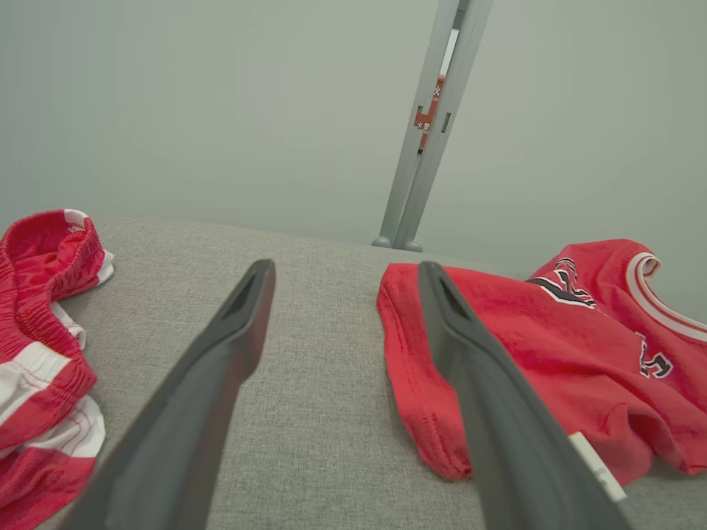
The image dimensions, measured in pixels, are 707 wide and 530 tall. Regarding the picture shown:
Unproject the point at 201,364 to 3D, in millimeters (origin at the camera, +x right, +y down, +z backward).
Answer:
(-29, 19, -69)

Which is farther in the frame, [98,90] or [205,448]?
[98,90]

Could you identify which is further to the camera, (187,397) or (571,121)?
(571,121)

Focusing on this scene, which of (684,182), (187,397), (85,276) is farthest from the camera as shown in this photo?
(684,182)

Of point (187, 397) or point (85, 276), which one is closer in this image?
point (187, 397)

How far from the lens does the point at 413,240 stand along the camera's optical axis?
0.766 meters

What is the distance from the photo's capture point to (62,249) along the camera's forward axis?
0.851 feet

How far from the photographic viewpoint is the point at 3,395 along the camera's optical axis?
0.145 m

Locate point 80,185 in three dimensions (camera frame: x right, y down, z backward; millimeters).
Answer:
(-517, -152, -645)

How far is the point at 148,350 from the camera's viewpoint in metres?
0.230

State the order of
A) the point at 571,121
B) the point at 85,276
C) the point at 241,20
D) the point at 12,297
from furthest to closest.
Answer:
the point at 571,121, the point at 241,20, the point at 85,276, the point at 12,297

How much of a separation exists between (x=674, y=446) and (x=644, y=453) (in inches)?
0.92

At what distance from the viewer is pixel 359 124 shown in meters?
0.632

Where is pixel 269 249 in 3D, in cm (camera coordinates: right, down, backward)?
(-8.6, -1.7, -37.4)

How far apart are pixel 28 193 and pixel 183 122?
35.1 centimetres

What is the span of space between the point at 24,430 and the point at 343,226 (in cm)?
62.1

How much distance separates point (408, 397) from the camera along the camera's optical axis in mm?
209

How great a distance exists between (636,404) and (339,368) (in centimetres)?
16.9

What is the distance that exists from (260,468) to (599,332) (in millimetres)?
243

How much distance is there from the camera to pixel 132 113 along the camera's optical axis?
58.9cm

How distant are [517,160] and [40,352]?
2.443 feet

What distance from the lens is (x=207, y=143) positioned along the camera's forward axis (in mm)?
626

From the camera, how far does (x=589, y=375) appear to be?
22.4 cm
